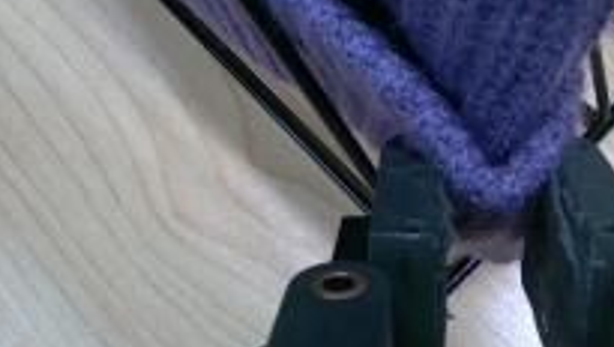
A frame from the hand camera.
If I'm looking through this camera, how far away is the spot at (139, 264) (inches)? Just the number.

7.3

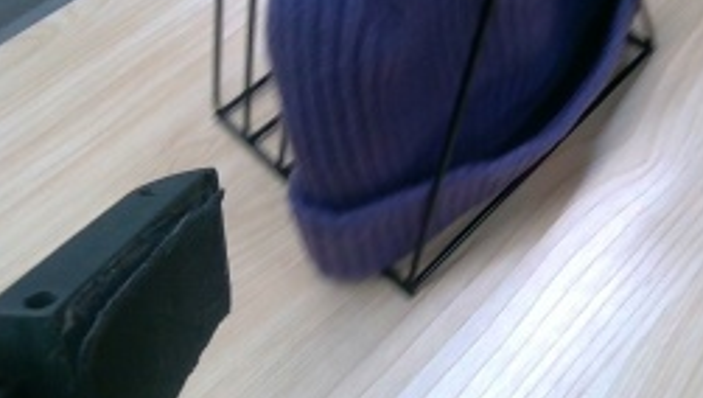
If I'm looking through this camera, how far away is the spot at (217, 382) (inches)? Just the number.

10.8

